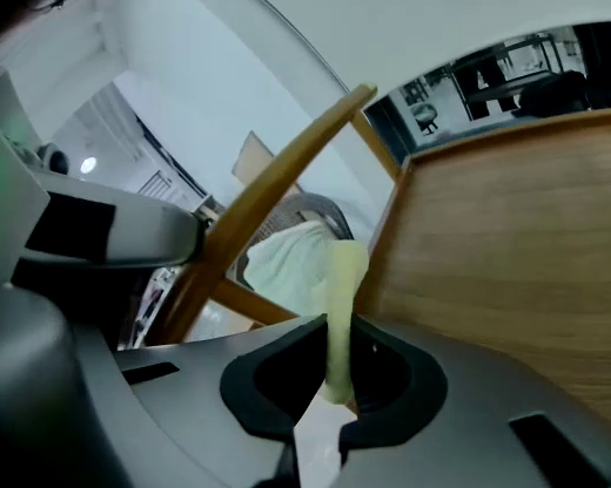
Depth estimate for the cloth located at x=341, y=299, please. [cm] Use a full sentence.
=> The depth of the cloth located at x=341, y=299 is 9.9 centimeters.
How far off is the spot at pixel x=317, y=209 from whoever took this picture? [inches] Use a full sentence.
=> From the viewpoint of this photo, the spot at pixel x=317, y=209 is 29.4 inches away.
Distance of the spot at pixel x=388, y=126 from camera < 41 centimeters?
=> no
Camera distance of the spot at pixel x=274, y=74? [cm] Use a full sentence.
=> The camera sees the spot at pixel x=274, y=74 at a depth of 39.2 centimeters.
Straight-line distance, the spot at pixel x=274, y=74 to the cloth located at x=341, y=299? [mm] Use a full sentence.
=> The real-world distance between the spot at pixel x=274, y=74 and the cloth located at x=341, y=299 is approximately 610 millimeters.
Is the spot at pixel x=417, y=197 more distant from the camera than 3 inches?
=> yes
